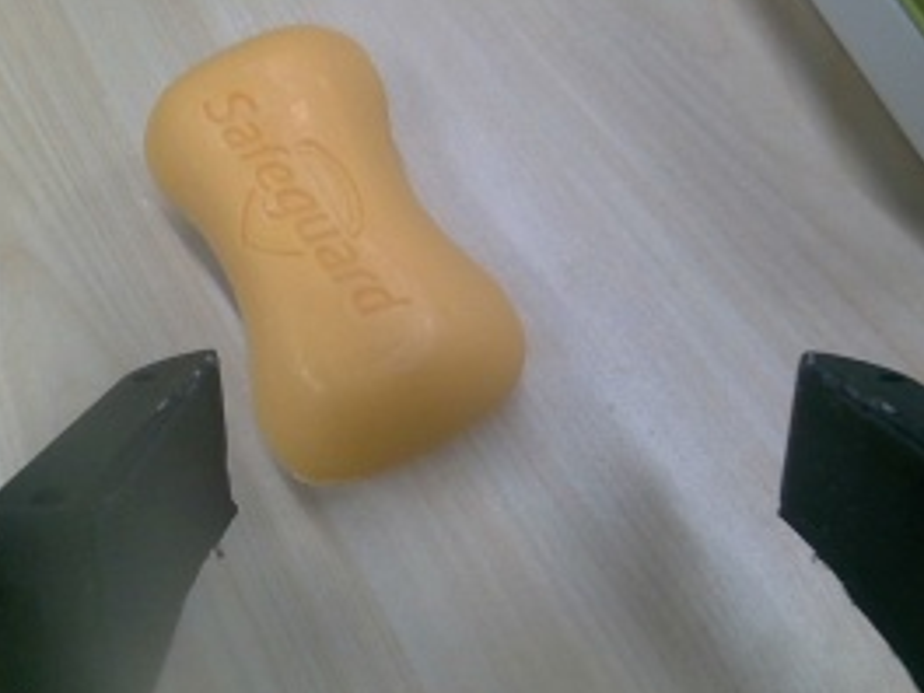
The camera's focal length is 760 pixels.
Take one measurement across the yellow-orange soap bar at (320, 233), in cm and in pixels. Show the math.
Actual size ~ 8.5 cm
Opposite edges: (229, 50), (426, 445)
Size in pixels = sqrt((426 - 229)**2 + (445 - 50)**2) = 441 px
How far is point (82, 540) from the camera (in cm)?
6.4
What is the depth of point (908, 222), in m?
0.156
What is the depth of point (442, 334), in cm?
12.9
